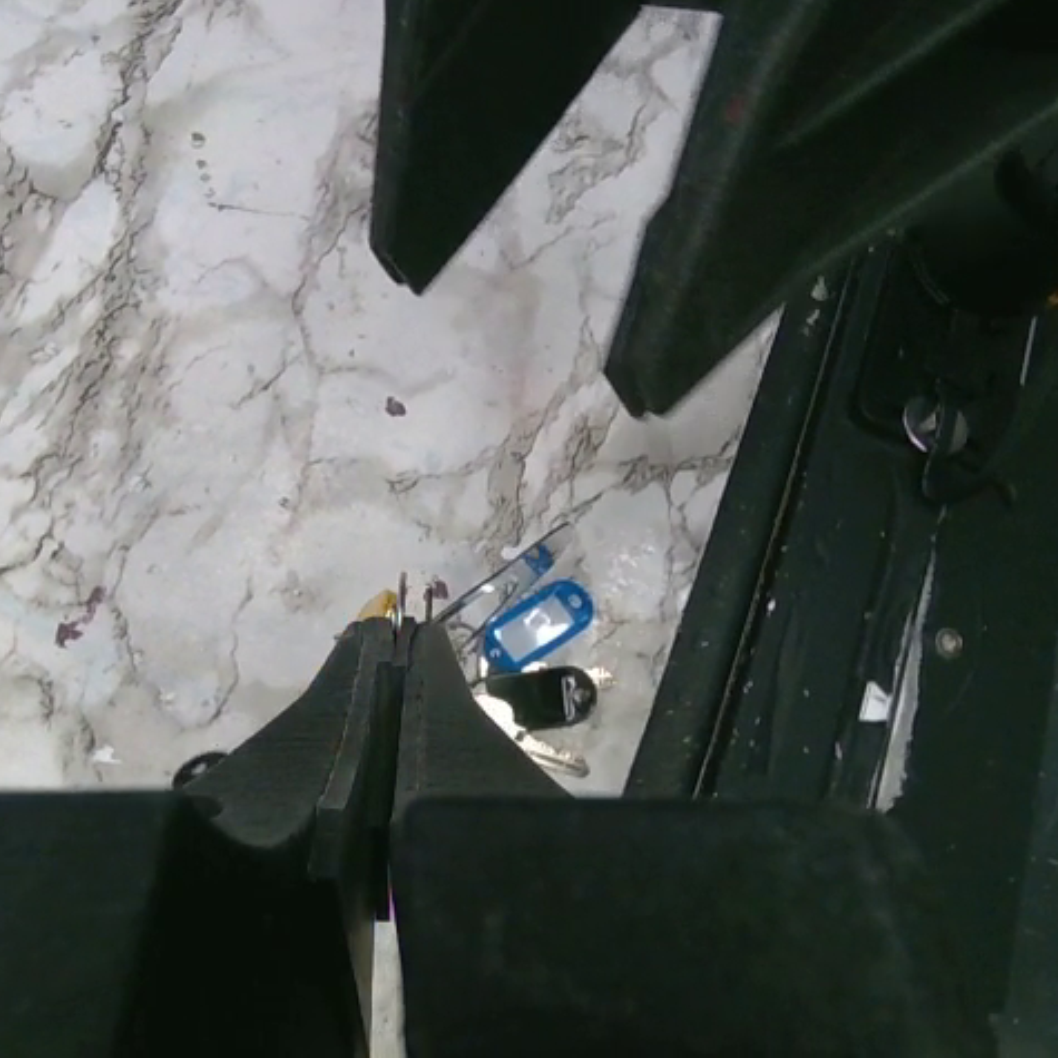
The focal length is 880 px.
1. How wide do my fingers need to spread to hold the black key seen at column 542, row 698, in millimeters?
It's about 22 mm across.
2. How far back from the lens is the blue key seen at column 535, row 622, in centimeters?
33.8 cm from the camera.
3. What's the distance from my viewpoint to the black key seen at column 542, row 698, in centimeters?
Roughly 32.4 cm.
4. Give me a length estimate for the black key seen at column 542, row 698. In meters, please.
Around 0.035 m long.
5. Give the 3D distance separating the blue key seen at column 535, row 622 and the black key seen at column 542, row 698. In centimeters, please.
Best guess: 3.0 cm.
